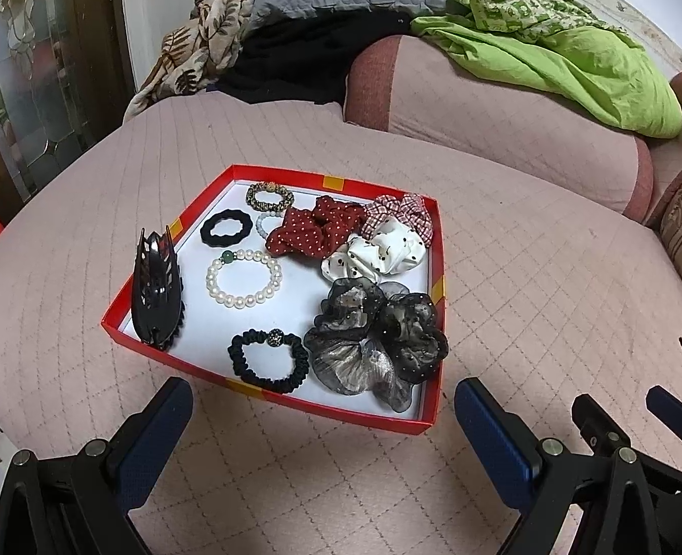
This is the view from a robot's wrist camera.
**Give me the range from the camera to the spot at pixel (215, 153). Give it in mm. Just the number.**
448

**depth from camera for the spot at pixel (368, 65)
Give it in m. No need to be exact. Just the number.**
0.54

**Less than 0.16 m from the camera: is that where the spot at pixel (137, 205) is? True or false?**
False

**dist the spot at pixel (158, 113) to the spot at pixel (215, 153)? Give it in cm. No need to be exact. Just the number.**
34

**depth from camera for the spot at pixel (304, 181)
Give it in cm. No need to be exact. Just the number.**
37

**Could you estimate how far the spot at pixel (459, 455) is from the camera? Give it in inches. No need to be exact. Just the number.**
7

